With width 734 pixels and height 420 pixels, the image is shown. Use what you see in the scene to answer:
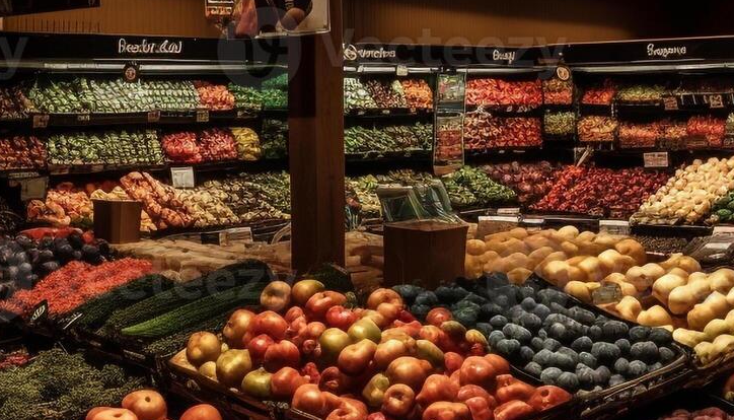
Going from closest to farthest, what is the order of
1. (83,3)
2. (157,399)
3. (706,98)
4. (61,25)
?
(157,399)
(83,3)
(706,98)
(61,25)

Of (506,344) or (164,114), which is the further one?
(164,114)

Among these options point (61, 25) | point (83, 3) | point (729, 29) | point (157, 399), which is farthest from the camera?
point (729, 29)

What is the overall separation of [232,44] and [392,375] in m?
7.24

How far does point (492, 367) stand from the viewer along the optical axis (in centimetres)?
314

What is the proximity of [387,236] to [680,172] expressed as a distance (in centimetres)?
513

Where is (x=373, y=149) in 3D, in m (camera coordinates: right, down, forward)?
(0.07, -0.53, 10.25)

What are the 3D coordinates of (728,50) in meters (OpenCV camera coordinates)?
(2.66, -1.17, 8.25)

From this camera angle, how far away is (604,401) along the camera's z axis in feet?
10.4

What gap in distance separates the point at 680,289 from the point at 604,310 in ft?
1.34

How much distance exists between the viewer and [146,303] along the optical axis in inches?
161

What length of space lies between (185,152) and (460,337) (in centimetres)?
661

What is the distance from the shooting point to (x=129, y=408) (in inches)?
130

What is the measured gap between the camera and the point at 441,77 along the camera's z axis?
8.36 m

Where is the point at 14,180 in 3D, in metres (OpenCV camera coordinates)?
(-2.60, -0.21, 8.64)

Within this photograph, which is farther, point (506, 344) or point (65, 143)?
point (65, 143)

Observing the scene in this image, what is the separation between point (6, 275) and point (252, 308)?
1657 mm

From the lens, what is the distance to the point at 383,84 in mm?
10750

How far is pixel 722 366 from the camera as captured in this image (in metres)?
3.70

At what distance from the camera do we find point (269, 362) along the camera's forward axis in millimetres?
3212

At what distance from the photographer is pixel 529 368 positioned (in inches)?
130

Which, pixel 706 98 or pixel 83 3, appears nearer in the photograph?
pixel 83 3

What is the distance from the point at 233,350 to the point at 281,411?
1.41 feet
